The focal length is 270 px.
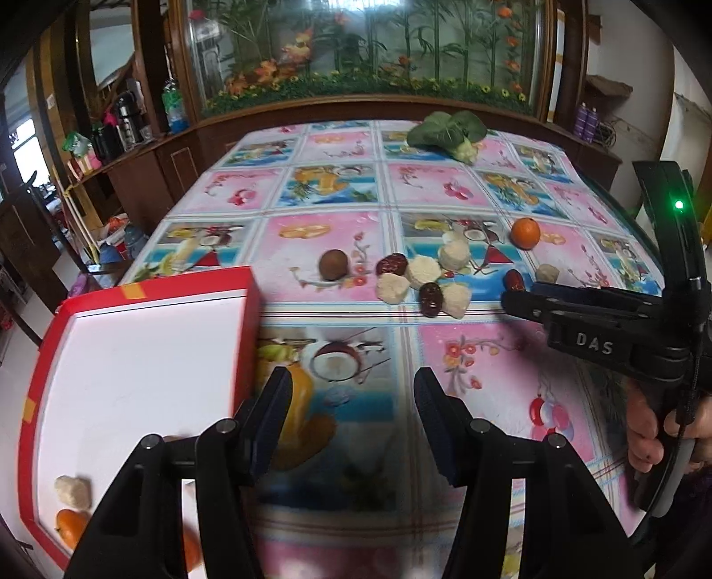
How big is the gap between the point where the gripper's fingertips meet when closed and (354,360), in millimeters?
49

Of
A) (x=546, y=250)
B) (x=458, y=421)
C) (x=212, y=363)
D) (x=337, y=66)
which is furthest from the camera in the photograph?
(x=337, y=66)

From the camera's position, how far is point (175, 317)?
188 millimetres

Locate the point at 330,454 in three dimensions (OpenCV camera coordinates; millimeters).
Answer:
(-13, 87, 139)

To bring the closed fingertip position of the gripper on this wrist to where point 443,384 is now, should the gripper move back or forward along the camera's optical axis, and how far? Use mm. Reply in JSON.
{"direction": "forward", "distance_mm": 34}

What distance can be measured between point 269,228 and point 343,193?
0.337ft

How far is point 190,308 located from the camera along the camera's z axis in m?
0.193

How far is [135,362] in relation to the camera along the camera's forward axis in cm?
16.0

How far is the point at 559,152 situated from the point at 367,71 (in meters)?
0.955

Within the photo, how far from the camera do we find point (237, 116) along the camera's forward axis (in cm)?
97.9

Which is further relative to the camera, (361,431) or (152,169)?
(152,169)

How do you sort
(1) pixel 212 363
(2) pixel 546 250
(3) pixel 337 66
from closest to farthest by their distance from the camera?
(1) pixel 212 363, (2) pixel 546 250, (3) pixel 337 66

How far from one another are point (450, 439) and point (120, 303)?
0.903ft

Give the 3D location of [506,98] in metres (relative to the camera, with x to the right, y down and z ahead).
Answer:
(0.769, -1.017, 0.931)

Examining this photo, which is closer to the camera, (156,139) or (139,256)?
(139,256)

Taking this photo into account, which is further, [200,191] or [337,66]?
[337,66]

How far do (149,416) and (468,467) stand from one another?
18.5cm

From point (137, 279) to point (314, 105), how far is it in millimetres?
1126

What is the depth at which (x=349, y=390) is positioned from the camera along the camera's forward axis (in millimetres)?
165

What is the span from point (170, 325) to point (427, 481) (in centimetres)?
21.1

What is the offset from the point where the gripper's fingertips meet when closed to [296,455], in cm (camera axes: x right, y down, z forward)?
(-3.2, 5.4, 0.8)

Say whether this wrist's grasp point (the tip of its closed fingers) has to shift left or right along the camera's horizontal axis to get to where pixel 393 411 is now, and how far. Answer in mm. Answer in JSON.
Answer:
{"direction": "right", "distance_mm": 24}

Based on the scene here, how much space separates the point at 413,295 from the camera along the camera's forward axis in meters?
0.215

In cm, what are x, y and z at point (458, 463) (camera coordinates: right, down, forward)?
(3.0, 4.6, 6.4)

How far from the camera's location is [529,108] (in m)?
0.930

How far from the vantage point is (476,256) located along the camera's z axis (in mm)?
242

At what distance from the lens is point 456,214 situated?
0.286 m
